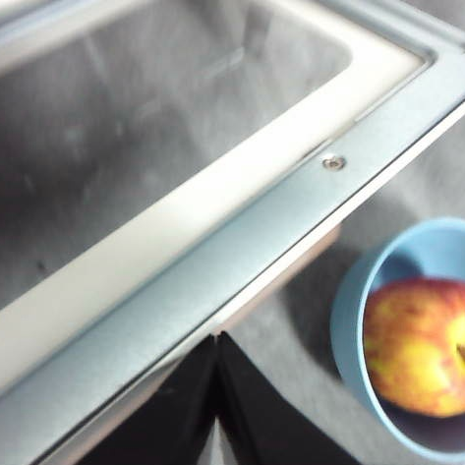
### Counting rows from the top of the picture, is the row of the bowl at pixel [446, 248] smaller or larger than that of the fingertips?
Smaller.

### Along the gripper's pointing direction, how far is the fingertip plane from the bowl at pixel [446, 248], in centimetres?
14.0cm.

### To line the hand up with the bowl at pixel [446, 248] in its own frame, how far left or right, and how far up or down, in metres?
Right 0.134m, down 0.028m.

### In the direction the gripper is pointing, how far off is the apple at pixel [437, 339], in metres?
0.081m.

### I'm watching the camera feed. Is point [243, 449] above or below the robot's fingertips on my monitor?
Below.

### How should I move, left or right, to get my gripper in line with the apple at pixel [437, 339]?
Right.

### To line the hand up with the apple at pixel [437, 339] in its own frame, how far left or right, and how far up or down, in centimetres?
Right 10.6cm, down 5.2cm.

